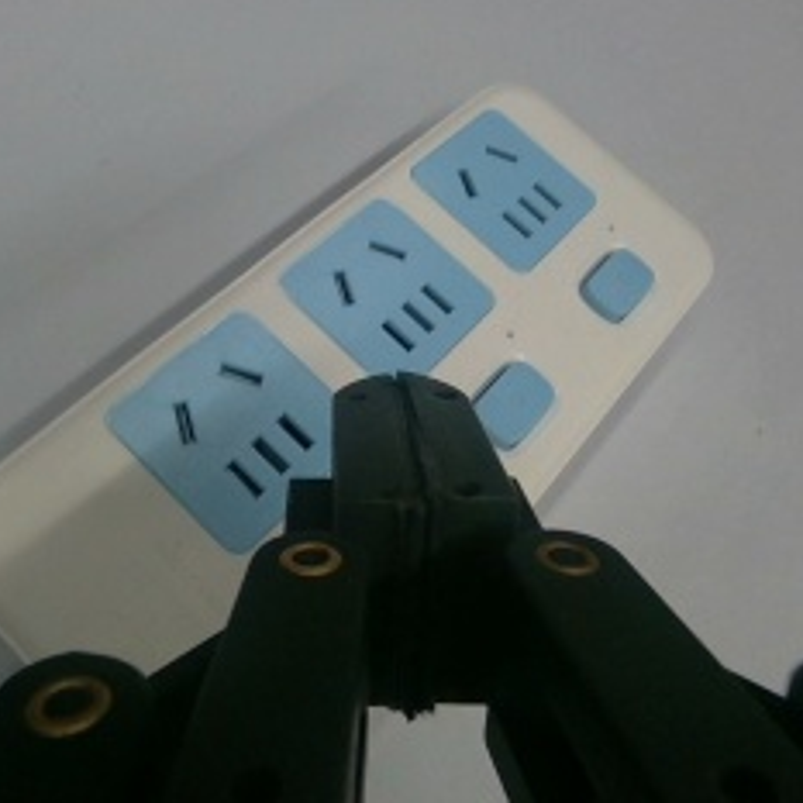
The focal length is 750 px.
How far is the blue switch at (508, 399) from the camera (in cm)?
14.5
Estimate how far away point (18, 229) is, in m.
0.171
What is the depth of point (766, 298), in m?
0.214
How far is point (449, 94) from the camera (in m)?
0.217
